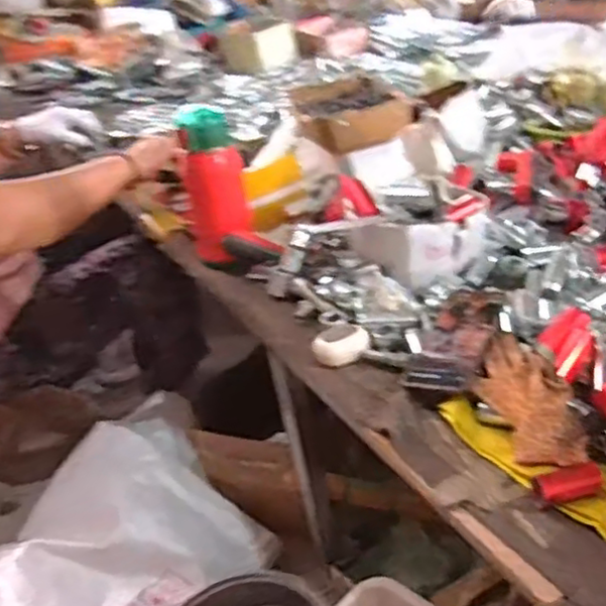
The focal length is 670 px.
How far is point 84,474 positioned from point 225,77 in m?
1.025

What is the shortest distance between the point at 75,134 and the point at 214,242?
63.3 cm

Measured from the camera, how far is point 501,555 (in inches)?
20.75

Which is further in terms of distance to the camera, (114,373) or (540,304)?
(114,373)

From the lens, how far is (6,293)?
4.358ft

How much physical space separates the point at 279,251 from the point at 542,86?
63.6 cm

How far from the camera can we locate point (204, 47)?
183.3 centimetres

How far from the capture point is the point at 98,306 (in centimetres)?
135.8

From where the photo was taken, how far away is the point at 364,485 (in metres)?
1.095

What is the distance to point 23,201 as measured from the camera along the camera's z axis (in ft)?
3.547

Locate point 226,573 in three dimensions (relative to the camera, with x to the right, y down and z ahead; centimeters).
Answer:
(-13.3, 47.8, 116.1)

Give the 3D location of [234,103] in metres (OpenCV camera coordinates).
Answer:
(-0.134, -0.432, 1.652)

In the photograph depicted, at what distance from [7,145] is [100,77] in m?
0.380

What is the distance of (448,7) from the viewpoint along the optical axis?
208.9 cm

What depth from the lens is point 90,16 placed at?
1.896 m

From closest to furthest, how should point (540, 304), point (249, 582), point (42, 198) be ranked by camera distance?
point (540, 304) → point (249, 582) → point (42, 198)

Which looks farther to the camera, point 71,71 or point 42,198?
point 71,71

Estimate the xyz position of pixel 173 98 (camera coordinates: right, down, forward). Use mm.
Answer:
(-278, -460, 1754)

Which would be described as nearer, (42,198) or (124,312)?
(42,198)

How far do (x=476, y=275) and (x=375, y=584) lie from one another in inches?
17.28

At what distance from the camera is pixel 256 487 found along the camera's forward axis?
119.2cm

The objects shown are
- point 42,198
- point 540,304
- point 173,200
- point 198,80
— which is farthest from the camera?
point 198,80

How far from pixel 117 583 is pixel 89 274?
0.559 metres
